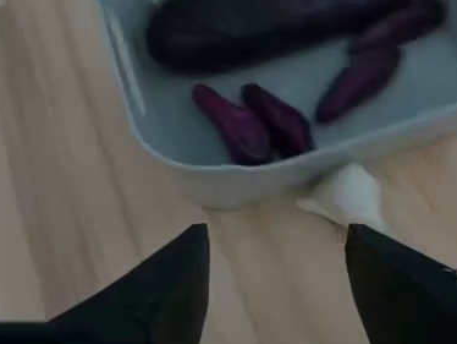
In this image, the depth of the lumpy garlic bulb near (349, 195) is roughly 197 millimetres.
The left/right displacement of the lumpy garlic bulb near (349, 195) relative to the tool tip is 41 millimetres right.
